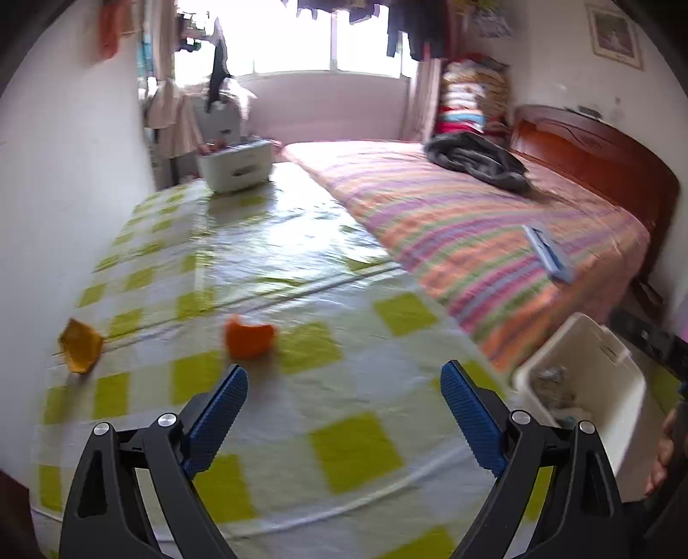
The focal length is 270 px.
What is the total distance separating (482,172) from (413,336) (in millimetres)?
782

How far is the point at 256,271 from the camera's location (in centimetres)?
34.6

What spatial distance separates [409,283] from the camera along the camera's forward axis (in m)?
0.326

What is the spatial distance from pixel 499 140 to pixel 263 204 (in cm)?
252.8

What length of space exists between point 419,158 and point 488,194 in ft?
1.438

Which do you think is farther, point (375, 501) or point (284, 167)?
point (284, 167)

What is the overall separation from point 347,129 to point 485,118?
54.91 inches

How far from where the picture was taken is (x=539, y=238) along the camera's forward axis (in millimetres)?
373

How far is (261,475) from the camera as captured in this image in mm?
151

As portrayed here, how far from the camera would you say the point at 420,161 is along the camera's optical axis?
903 mm

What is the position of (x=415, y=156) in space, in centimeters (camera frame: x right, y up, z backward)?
(30.2, 57.4, -98.1)

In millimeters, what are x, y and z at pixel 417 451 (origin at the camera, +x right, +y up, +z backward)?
(56, -119, -167)

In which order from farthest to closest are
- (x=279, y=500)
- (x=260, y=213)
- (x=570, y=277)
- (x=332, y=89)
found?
1. (x=332, y=89)
2. (x=260, y=213)
3. (x=570, y=277)
4. (x=279, y=500)

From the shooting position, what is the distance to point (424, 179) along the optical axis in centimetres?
68.0

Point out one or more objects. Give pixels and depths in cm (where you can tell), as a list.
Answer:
- crumpled yellow wrapper (80, 346)
- curled orange peel (250, 340): 22.3 cm
- yellow-checked plastic-covered table (344, 439): 17.8 cm

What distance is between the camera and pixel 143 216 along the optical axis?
0.560m

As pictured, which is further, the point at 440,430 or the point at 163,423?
the point at 440,430

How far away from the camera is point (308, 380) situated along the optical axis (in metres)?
0.220
